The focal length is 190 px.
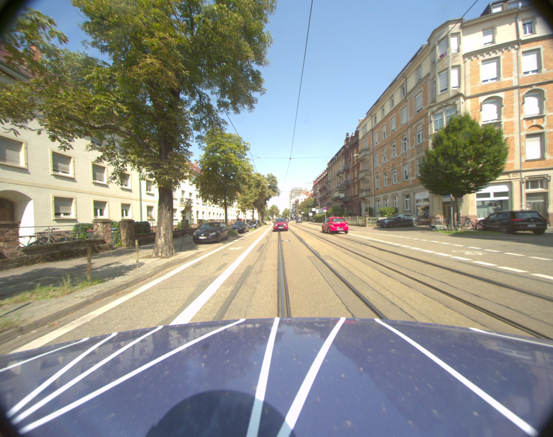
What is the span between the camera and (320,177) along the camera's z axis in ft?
256

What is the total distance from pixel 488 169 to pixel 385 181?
1811 centimetres

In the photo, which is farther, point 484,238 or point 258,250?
point 484,238

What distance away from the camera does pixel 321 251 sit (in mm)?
9196

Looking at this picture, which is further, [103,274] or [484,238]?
[484,238]

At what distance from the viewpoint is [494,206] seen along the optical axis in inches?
738

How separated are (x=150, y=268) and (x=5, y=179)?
1206 cm

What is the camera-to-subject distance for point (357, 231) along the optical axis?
20.0m

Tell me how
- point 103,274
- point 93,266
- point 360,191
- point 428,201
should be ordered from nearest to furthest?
1. point 103,274
2. point 93,266
3. point 428,201
4. point 360,191

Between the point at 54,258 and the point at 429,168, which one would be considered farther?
the point at 429,168

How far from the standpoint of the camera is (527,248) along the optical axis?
8515 mm

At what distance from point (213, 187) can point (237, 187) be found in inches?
96.2

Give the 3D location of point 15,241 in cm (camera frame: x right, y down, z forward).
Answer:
(-887, 70, 656)

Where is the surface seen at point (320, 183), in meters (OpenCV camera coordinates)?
(17.31, -14.96, 78.56)

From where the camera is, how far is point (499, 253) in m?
7.73

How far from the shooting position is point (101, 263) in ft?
25.3

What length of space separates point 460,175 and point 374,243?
962 centimetres

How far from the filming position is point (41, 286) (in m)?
5.21

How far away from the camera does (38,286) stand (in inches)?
203

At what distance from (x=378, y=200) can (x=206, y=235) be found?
101 feet

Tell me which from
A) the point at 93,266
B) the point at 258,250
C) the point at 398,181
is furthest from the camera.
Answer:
the point at 398,181

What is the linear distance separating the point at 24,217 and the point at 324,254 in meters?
17.6

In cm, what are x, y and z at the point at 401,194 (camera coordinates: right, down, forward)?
(1720, -357, 2688)
